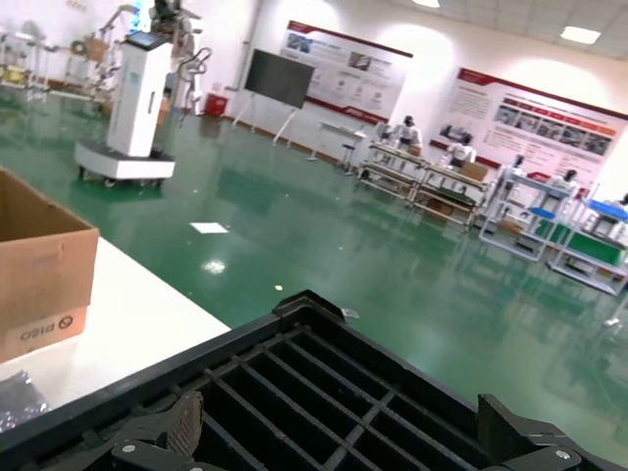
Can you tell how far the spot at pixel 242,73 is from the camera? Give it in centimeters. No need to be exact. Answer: About 868cm.
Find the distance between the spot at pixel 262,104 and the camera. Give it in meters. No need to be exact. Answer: About 8.56m.
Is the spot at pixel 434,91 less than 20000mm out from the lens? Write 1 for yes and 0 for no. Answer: 1
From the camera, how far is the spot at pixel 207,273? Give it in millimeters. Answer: About 2371mm.
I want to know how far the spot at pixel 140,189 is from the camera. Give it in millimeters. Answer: About 3317mm.
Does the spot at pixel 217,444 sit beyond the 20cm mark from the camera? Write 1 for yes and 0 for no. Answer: 1
